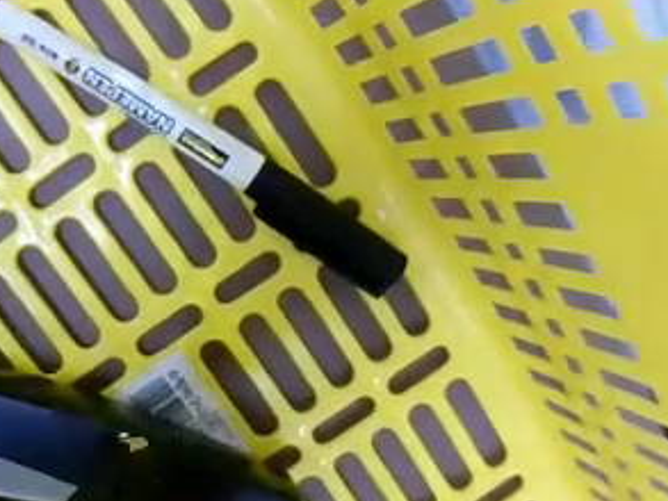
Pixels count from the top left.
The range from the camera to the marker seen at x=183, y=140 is 23 cm.
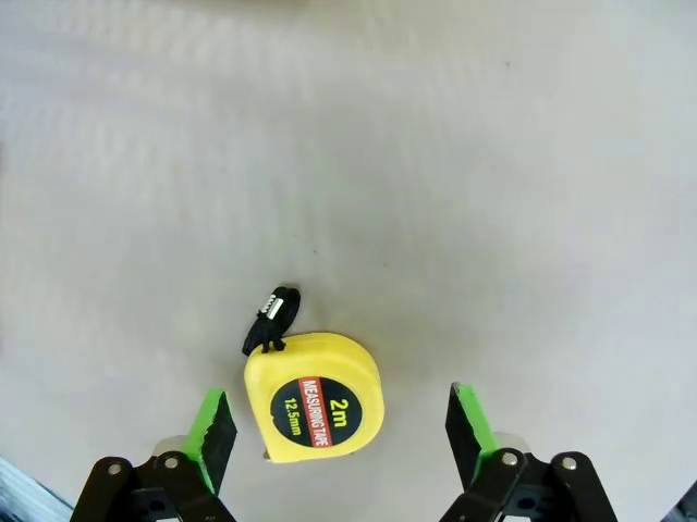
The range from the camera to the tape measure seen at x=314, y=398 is 18 cm.
